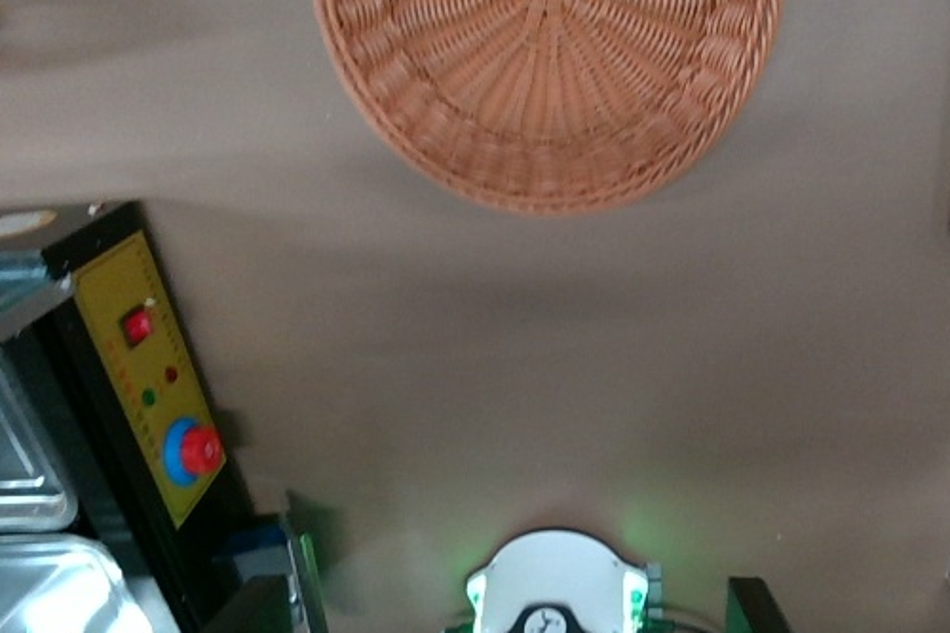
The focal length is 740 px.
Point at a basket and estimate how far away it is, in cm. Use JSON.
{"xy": [553, 46], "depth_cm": 51.1}
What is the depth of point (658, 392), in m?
0.659
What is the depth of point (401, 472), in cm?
71.7
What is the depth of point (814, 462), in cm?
68.9
